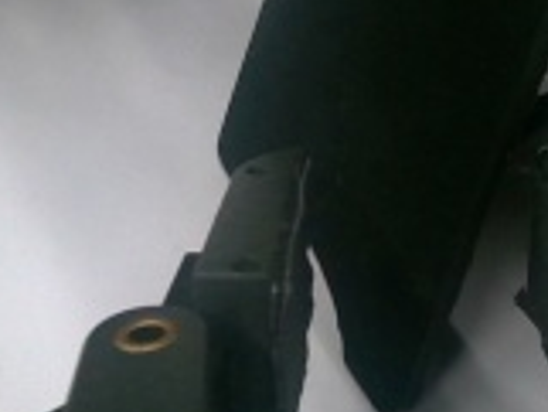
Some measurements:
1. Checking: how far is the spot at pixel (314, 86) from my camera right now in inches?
4.8
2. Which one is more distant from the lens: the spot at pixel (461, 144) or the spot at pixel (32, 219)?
spot at pixel (32, 219)
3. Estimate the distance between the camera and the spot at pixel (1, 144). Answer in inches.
7.4
